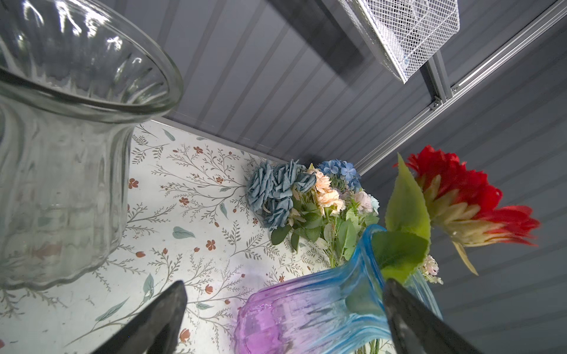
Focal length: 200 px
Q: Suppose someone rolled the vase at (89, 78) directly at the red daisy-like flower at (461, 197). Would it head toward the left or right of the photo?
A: right
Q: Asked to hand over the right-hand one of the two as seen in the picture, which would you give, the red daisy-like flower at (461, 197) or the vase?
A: the red daisy-like flower
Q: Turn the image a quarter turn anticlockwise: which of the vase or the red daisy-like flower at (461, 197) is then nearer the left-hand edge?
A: the vase
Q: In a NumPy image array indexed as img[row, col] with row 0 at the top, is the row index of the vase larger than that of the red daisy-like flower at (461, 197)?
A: no
